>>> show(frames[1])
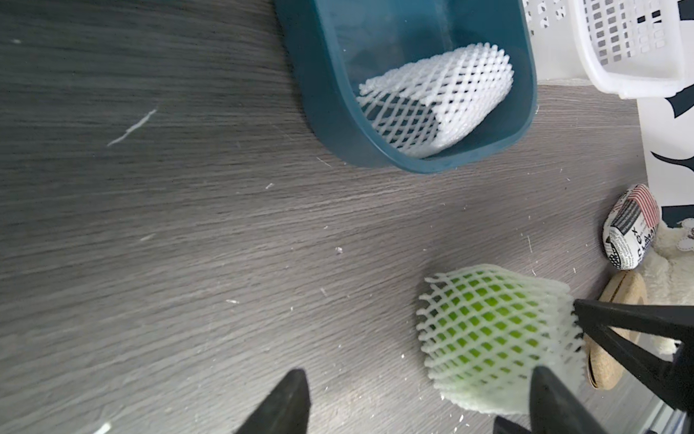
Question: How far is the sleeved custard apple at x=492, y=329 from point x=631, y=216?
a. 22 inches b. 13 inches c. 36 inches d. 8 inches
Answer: b

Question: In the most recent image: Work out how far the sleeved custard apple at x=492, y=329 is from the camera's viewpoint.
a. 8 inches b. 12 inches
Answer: a

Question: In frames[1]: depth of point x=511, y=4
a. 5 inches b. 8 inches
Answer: b

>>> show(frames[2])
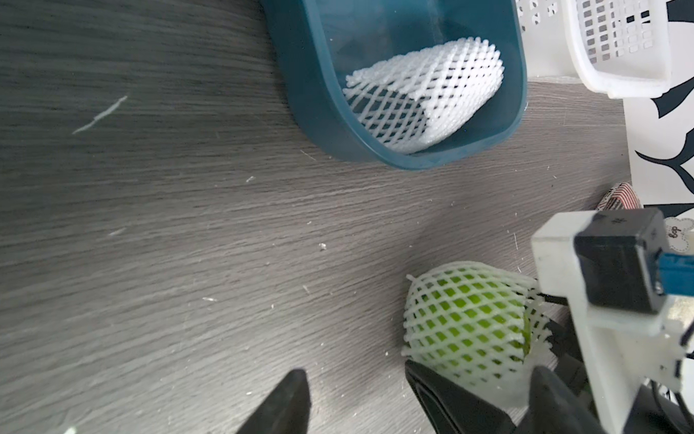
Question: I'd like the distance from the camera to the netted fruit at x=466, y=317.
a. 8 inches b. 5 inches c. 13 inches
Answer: a

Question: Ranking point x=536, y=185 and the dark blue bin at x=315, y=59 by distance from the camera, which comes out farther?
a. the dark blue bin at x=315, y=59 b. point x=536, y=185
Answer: b

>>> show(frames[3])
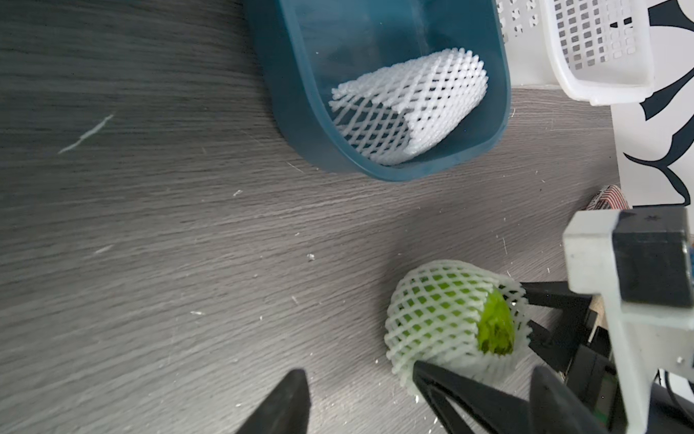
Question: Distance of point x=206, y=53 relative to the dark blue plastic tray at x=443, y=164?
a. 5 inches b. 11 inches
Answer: a

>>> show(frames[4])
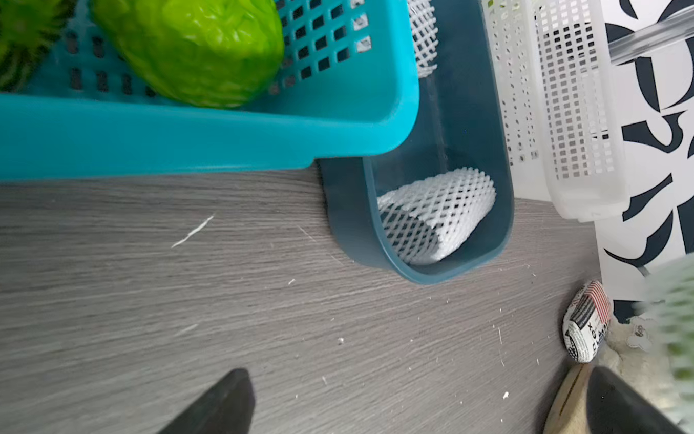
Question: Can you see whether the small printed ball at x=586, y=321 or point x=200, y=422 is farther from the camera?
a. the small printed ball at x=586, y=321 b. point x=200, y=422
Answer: a

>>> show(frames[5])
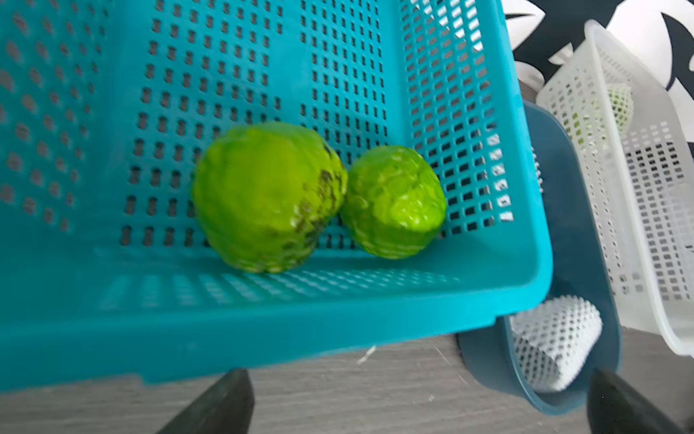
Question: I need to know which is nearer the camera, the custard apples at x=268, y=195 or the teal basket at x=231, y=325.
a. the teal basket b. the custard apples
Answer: a

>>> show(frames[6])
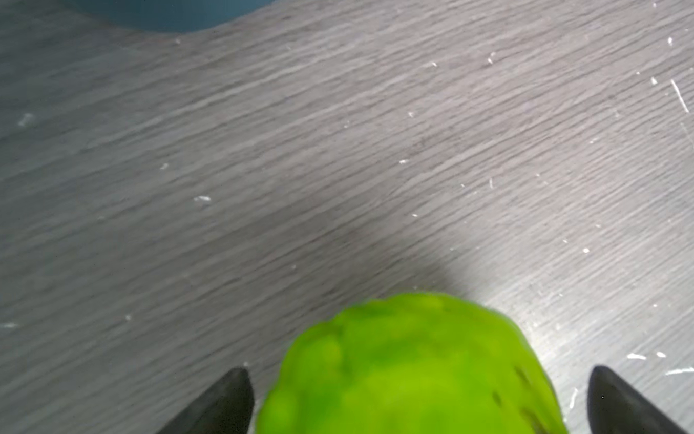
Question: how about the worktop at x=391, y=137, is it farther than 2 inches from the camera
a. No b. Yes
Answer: b

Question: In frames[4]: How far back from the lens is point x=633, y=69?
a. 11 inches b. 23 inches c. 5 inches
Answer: b

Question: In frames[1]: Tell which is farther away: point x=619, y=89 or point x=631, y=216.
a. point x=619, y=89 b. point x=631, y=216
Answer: b

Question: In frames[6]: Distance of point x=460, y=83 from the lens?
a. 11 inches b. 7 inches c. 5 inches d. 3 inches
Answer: c

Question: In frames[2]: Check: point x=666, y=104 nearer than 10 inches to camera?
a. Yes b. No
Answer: b

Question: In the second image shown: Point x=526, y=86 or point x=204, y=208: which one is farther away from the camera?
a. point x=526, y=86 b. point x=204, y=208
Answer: a

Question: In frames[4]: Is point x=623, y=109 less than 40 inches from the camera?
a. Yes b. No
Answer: a

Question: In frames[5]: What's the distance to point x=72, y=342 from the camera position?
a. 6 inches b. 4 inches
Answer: b

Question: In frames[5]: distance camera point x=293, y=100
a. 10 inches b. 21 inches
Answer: a

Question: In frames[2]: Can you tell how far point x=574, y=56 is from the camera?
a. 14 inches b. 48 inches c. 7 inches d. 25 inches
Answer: c

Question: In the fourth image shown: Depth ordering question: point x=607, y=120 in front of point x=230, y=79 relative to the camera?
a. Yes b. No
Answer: b

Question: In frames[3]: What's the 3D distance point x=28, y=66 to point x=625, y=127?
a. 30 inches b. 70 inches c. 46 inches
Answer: a

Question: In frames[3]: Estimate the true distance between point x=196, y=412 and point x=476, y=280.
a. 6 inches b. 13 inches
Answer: a

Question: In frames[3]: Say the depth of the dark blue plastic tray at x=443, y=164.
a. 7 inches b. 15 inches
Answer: a

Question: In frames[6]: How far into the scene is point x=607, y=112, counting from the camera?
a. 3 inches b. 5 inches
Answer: b

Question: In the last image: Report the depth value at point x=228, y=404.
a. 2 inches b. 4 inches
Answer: b

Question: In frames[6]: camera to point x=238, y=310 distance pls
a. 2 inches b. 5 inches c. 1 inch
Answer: b

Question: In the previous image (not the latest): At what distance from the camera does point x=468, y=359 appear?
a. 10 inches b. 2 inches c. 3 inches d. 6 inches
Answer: a

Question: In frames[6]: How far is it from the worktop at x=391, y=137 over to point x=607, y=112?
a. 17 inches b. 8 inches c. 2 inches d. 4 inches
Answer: d

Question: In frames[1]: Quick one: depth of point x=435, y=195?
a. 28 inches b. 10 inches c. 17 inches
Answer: b

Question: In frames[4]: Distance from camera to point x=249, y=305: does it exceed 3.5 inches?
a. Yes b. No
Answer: a

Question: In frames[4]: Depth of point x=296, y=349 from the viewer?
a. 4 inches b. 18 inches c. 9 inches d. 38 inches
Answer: c

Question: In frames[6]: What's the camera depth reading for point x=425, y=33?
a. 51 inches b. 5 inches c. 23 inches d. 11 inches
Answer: b

